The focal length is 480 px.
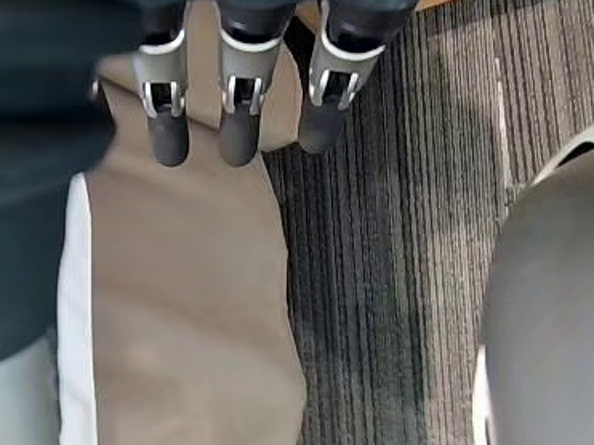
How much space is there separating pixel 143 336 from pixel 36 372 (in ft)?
0.729

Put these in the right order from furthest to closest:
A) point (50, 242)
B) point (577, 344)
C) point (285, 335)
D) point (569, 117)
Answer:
point (569, 117) → point (285, 335) → point (577, 344) → point (50, 242)

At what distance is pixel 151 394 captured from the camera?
0.272 metres

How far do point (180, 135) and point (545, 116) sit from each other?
495 millimetres

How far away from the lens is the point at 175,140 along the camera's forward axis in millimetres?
166

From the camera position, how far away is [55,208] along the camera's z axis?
0.059 m

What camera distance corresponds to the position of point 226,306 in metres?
0.341

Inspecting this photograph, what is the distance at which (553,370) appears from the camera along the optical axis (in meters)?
0.172

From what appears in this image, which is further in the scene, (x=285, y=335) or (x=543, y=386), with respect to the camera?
(x=285, y=335)

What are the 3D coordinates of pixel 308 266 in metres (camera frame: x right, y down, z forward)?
(0.013, 0.057, 0.626)

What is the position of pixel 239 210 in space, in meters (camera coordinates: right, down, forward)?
(-0.045, -0.009, 0.373)

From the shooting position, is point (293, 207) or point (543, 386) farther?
point (293, 207)

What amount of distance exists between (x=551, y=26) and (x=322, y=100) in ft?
1.677

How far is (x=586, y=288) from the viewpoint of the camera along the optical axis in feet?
0.555

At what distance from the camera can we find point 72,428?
22.5cm

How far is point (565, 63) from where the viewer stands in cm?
56.1

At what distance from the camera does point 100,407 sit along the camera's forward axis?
24.4cm

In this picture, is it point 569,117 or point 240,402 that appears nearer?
point 240,402

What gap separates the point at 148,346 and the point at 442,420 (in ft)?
1.330

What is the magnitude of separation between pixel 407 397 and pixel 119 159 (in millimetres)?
441

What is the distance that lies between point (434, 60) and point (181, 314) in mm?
446

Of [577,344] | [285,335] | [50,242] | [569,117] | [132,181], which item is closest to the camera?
[50,242]

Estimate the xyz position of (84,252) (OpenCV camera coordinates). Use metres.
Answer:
(-0.114, 0.015, 0.246)
